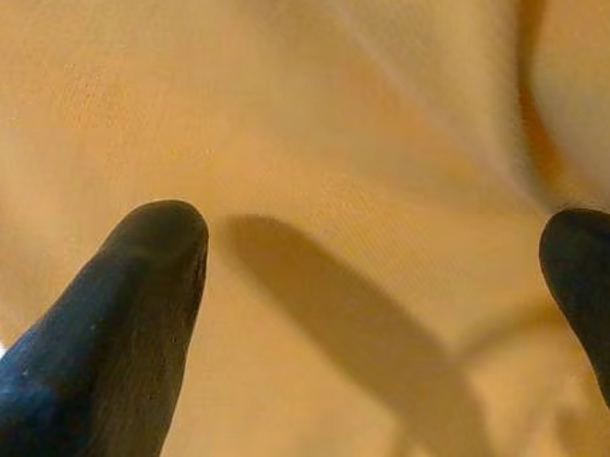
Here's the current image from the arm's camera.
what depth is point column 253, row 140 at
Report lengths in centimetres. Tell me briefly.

Relative to the camera, point column 253, row 140 sits at a depth of 11.0 cm.

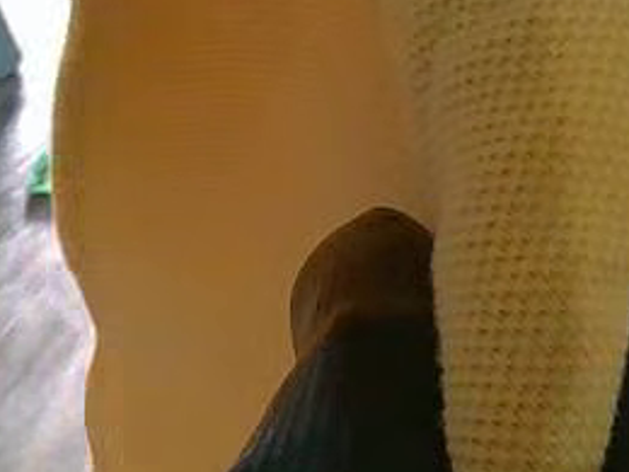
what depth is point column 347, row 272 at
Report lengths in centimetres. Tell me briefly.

Relative to the camera, point column 347, row 272 sits at a depth of 7.4 cm.

